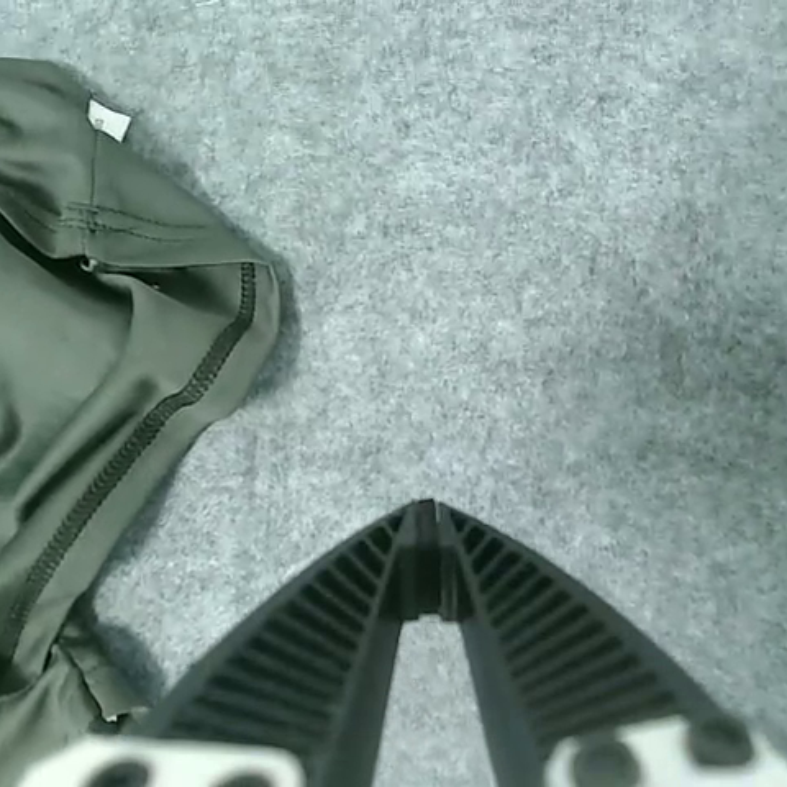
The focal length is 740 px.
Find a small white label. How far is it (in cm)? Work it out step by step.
Position in the image: (110, 122)
Endpoints: (89, 111), (127, 130)
Apparent size = sqrt((127 - 89)^2 + (130 - 111)^2) = 42 px
Physical size: about 1.5 cm
Depth = focal length * physical size / apparent size = 740 * 1.5 / 42 = 26.4 cm
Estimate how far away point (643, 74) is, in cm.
26.0
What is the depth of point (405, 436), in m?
0.253
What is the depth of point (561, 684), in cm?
8.8
